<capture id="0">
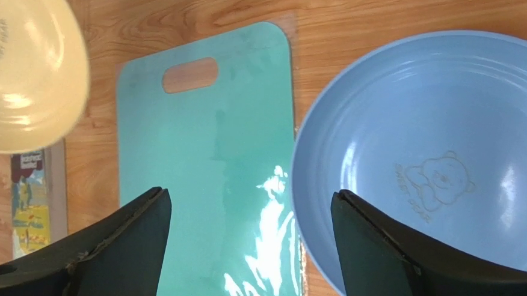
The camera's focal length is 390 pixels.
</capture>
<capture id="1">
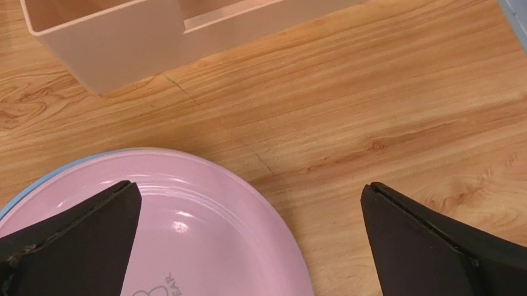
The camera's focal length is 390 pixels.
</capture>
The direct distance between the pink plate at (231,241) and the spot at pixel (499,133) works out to 22 cm.
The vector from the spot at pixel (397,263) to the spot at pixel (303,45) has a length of 23 cm.
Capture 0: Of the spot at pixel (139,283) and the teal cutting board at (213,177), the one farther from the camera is the teal cutting board at (213,177).
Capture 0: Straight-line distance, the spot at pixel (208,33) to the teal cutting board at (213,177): 15 cm.
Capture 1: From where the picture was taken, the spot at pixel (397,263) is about 12 cm away.
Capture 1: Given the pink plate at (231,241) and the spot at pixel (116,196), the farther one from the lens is the pink plate at (231,241).
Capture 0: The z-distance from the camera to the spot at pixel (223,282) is 39 cm.
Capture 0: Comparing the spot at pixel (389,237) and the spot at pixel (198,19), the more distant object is the spot at pixel (198,19).
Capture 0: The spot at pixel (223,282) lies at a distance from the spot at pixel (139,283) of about 30 cm.
